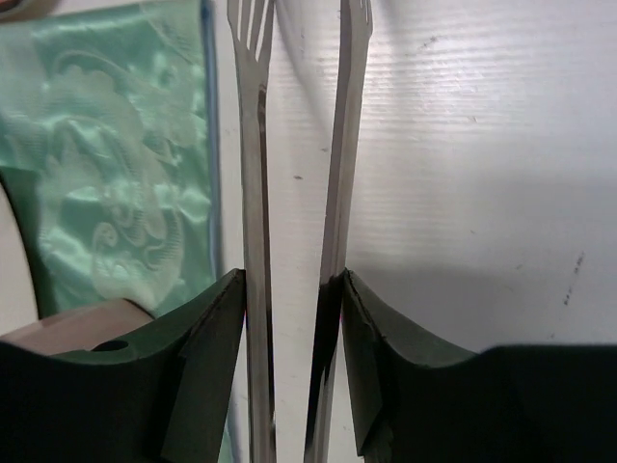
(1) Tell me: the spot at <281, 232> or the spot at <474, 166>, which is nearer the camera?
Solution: the spot at <474, 166>
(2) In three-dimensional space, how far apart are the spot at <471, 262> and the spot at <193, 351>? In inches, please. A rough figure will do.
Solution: 6 inches
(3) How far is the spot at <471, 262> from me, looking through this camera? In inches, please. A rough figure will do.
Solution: 7 inches
